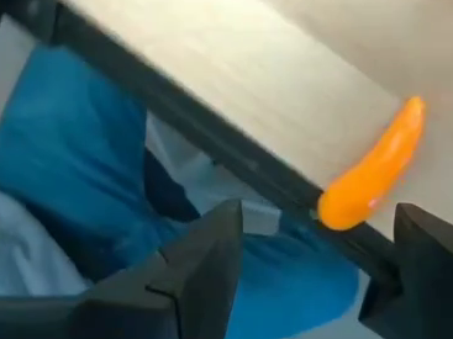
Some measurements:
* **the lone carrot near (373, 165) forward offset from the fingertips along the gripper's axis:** 2.0 cm
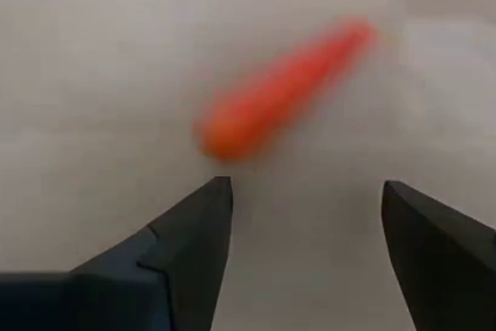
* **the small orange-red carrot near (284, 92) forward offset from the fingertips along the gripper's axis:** 1.0 cm
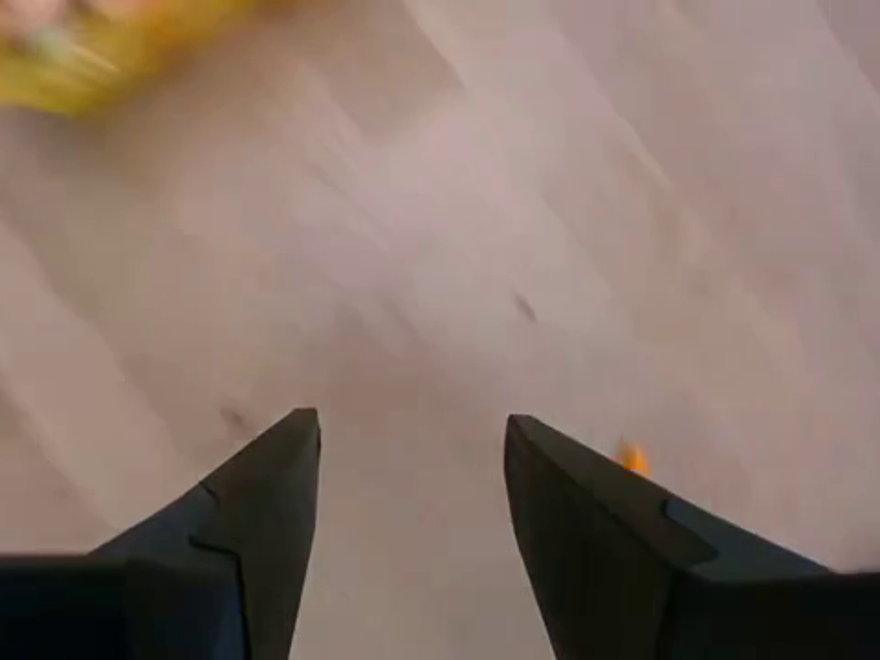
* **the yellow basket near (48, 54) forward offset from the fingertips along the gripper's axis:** 16.0 cm
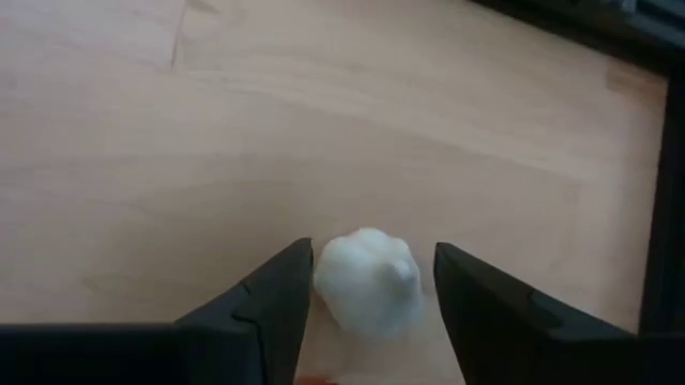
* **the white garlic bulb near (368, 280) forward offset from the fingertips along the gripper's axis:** 0.6 cm
